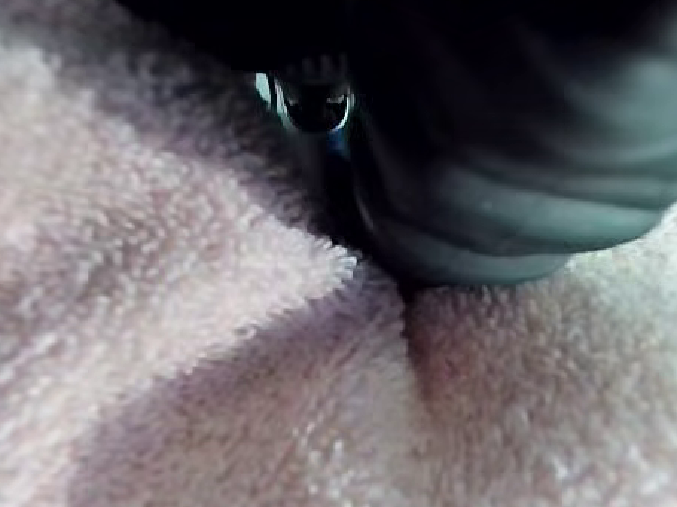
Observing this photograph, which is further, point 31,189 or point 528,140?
point 31,189

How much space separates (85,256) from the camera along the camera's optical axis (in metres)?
0.078

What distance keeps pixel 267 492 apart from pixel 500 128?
2.47 inches

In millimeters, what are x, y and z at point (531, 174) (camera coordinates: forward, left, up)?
(65, -29, 12)

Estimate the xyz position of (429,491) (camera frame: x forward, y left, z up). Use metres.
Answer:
(0.066, -0.014, -0.037)

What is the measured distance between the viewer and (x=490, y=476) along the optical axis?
66mm

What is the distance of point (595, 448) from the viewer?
0.211 ft

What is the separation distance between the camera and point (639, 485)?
5.9cm

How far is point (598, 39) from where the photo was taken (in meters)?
0.048

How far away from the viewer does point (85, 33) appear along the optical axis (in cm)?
9.2

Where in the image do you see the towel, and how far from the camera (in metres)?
[271,500], 0.066 metres

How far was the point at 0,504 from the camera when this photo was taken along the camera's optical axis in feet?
0.209

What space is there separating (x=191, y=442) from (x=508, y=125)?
0.220 ft

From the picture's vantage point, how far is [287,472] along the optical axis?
0.069 metres
